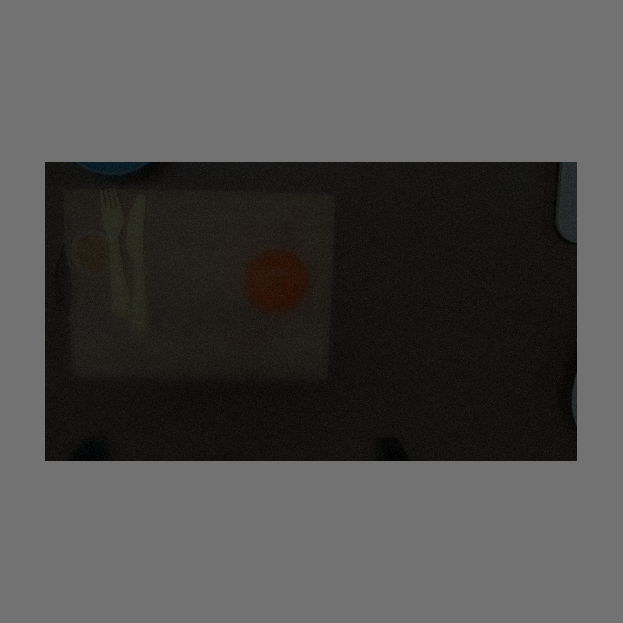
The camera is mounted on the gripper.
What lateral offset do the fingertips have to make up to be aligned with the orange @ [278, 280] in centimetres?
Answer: Right: 1.6 cm.
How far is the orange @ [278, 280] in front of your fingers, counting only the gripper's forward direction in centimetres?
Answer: 34.4 cm.
